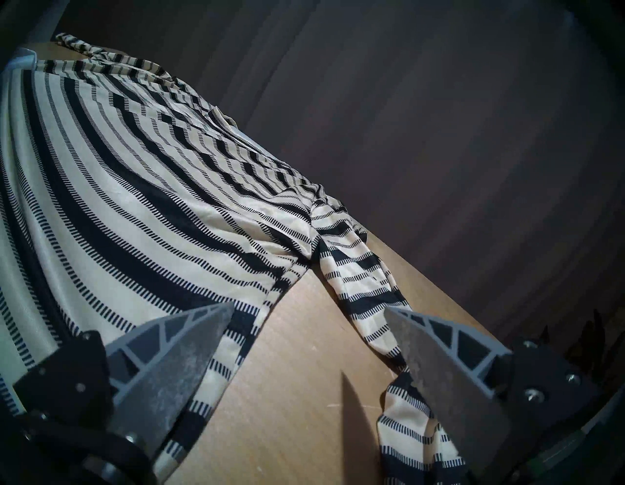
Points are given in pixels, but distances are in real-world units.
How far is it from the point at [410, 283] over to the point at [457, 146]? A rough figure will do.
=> My estimate is 74 cm.
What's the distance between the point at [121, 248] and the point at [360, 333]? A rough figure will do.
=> About 17 cm.
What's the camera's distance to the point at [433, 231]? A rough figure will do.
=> Somewhere near 91 cm.
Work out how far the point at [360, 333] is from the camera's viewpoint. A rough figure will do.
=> Looks like 18 cm.
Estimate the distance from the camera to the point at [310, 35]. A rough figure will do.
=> 87 cm or so.
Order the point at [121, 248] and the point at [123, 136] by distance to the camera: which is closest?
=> The point at [121, 248] is closest.
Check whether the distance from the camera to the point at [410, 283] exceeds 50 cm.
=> No
